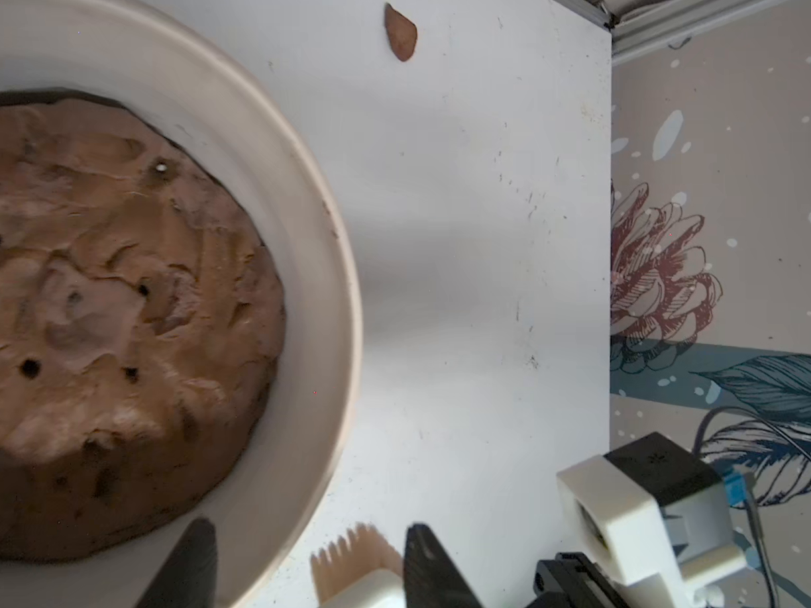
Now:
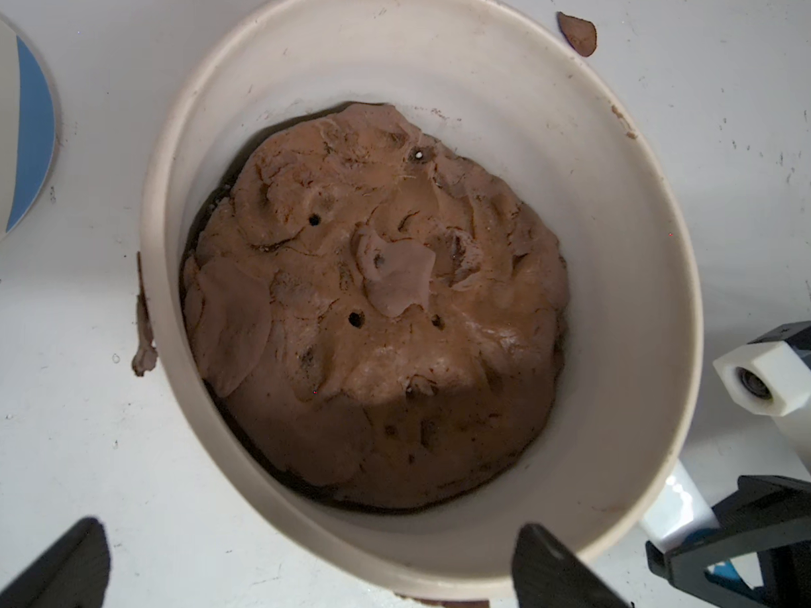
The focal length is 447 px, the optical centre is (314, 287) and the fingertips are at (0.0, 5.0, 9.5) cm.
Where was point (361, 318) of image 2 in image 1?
[37, 367]
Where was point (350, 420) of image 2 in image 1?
[4, 481]
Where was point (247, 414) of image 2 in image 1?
out of view
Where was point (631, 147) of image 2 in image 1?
[333, 244]
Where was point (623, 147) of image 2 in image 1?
[328, 242]
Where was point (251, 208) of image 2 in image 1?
out of view
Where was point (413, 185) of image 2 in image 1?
[139, 209]
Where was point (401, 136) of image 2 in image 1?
[139, 143]
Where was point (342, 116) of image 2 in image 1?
[53, 111]
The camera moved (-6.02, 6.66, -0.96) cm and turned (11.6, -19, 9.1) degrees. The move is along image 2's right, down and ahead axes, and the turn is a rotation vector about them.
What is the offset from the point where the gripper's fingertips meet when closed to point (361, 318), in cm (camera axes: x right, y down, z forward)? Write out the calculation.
In image 1: (37, 367)
Lens distortion: small
With the camera's turn undone = (37, 367) rotated by (-11.6, 19, -9.1) degrees = (223, 478)
Shift in y = 478 − 318 = 160 px
Pixels from centre = 478 − 287 = 191 px
Depth = (focal length × move down − pixels from centre × move ahead) / shift = (447 × 6.66 − 191 × (-0.96)) / 160 = (2977.02 − (-183.36)) / 160 = 3160.38 / 160 = 19.8 cm
Right of the camera = (x − centre x) × depth / focal length = (361 − 314) × 19.8 / 447 = 2.1 cm
Down from the camera = (y − centre y) × depth / focal length = (318 − 287) × 19.8 / 447 = 1.4 cm
From the fingertips = (right, down, depth) − fingertips = (2.1, 1.4, 19.8) − (0.0, 5.0, 9.5) = (2.1, -3.6, 10.3) cm
Between the fingers? no
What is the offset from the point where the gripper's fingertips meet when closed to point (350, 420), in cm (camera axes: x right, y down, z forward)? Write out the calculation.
In image 1: (4, 481)
Lens distortion: small
With the camera's turn undone = (4, 481) rotated by (-11.6, 19, -9.1) degrees = (204, 596)
Shift in y = 596 − 420 = 176 px
Pixels from centre = 596 − 287 = 309 px
Depth = (focal length × move down − pixels from centre × move ahead) / shift = (447 × 6.66 − 309 × (-0.96)) / 176 = (2977.02 − (-296.64)) / 176 = 3273.66 / 176 = 18.6 cm
Right of the camera ≈ 1.5 cm
Down from the camera ≈ 5.2 cm
From the fingertips = (right, down, depth) − fingertips = (1.5, 5.2, 18.6) − (0.0, 5.0, 9.5) = (1.5, 0.2, 9.1) cm
Between the fingers? no
